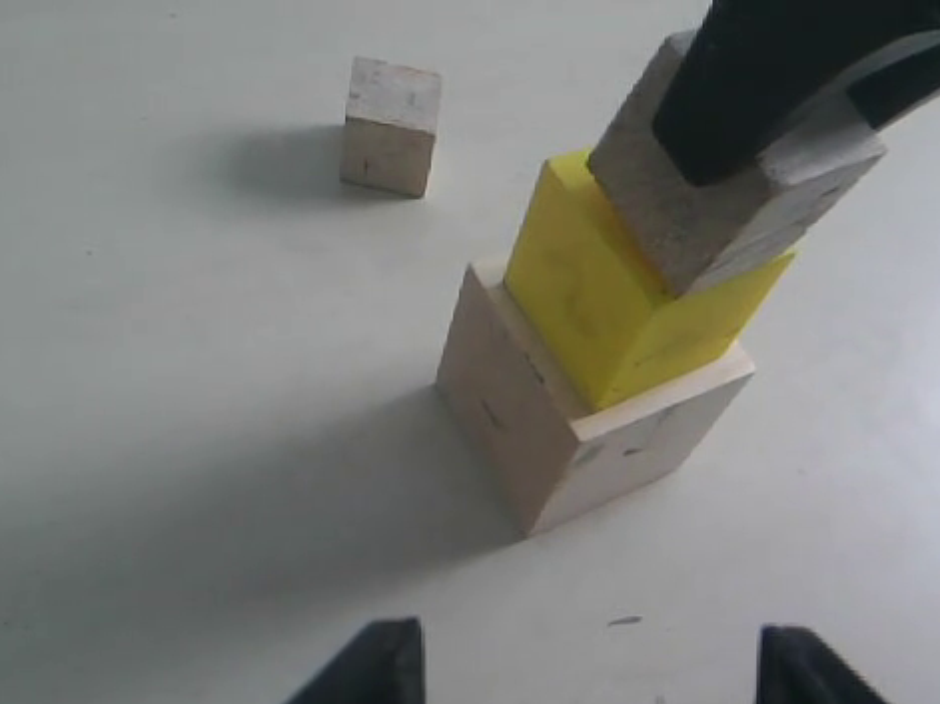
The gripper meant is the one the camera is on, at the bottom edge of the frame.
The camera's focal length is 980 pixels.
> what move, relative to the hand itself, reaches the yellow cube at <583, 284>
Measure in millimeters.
4 millimetres to the left; 9 millimetres up; 197 millimetres forward.
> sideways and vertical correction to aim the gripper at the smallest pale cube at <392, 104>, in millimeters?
88 millimetres to the left; 56 millimetres up.
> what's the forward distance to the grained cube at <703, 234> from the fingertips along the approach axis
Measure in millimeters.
About 160 millimetres.
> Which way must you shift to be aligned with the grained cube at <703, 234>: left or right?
Right.
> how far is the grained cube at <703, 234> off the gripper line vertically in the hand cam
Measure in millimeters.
30 millimetres up.
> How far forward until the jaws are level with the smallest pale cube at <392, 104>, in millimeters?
About 349 millimetres.
